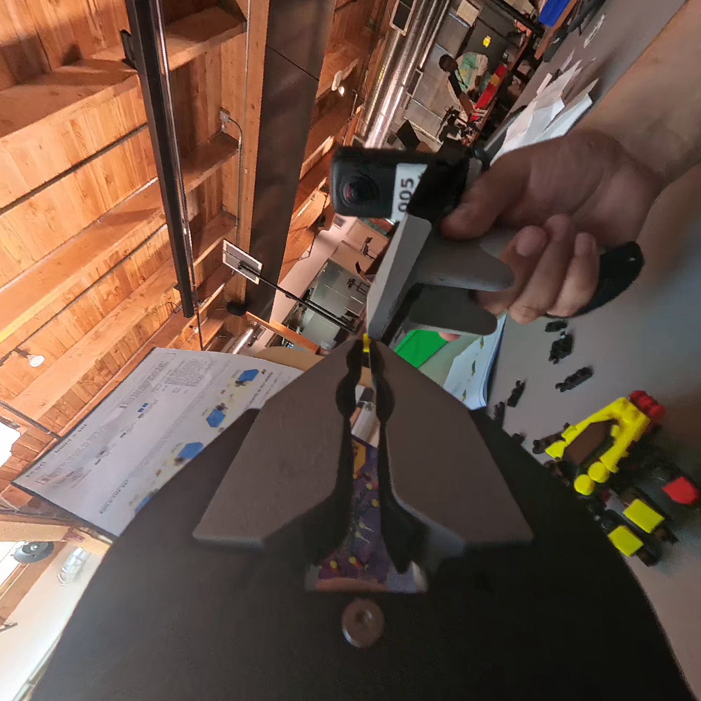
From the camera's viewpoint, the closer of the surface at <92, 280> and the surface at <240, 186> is the surface at <92, 280>.
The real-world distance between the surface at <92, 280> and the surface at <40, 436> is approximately 214 centimeters.
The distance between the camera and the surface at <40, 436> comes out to 447 centimeters.
